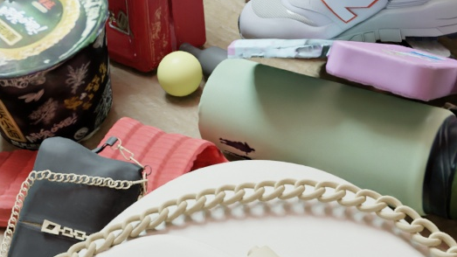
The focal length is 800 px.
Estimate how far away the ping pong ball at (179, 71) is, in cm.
71.4
